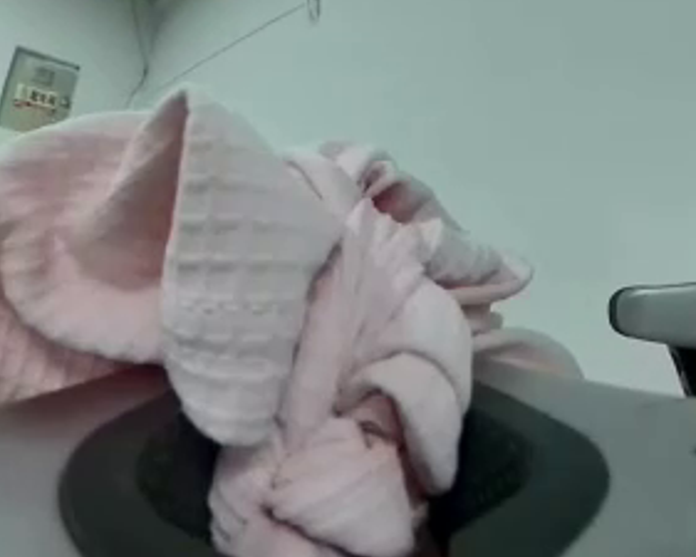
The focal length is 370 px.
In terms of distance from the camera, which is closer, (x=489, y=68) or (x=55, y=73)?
(x=489, y=68)

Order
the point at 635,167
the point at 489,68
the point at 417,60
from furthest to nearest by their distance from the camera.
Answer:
the point at 417,60 > the point at 489,68 > the point at 635,167

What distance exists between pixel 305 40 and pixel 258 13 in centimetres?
46.7

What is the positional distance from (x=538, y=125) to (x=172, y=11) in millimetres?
2739

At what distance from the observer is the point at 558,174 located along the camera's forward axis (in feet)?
2.705

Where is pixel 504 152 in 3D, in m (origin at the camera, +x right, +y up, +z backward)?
(0.412, 0.309, -0.898)

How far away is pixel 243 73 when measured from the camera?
1566mm

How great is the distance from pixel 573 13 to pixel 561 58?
136 millimetres

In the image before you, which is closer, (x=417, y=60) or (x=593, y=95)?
(x=593, y=95)

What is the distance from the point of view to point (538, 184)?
85.6cm

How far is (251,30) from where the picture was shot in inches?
60.38

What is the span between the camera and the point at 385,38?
3.556 feet

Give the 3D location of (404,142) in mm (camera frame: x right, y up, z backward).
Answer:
(178, 405, -1075)

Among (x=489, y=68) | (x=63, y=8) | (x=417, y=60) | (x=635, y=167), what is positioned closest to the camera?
(x=635, y=167)

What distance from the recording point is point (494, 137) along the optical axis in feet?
2.982

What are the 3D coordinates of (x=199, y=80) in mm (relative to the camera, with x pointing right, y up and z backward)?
(-865, 1095, -1829)

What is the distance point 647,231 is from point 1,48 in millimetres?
3292

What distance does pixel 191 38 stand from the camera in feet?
6.253

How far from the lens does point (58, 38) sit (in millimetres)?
1804

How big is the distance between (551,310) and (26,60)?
10.158 feet

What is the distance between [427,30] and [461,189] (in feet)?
1.743

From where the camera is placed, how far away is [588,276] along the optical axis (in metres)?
0.807

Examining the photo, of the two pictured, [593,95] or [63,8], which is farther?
[63,8]
